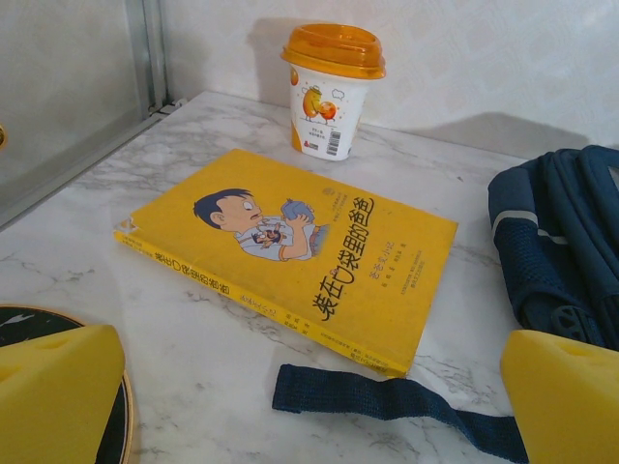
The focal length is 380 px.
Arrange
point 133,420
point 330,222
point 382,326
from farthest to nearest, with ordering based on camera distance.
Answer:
point 330,222 → point 382,326 → point 133,420

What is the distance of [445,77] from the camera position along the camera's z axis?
425 millimetres

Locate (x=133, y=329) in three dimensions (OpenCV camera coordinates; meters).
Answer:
(-0.098, 0.056, 0.212)

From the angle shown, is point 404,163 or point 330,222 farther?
point 404,163

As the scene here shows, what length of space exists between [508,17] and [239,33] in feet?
0.960

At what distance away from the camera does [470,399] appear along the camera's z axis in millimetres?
203

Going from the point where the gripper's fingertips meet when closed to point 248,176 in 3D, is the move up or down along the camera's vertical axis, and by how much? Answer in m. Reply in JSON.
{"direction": "up", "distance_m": 0.076}

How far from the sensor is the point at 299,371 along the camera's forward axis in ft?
0.658

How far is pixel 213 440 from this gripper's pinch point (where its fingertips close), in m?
0.111

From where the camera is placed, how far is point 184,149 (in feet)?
1.232

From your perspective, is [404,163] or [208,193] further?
[404,163]

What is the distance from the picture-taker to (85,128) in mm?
408

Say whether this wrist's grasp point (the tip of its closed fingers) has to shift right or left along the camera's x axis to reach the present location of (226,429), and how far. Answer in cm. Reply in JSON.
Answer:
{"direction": "left", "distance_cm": 3.9}

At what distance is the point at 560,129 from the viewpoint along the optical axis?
430mm

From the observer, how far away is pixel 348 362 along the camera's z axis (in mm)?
211

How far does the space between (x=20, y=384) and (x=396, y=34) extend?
444mm

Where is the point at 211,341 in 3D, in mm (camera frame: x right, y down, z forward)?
(-54, 62, 212)

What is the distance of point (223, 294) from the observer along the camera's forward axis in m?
0.235

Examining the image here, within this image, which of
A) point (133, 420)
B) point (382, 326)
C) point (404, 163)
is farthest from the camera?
point (404, 163)

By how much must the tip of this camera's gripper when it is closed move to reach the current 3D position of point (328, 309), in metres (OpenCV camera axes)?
(0.011, 0.018, 0.130)

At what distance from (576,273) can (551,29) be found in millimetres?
273

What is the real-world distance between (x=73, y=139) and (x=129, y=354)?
295 millimetres

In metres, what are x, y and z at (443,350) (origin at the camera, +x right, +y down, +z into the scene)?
(0.081, 0.072, 0.226)

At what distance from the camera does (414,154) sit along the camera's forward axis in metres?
0.431

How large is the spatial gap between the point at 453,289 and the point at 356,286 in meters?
0.077

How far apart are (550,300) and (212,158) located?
300mm
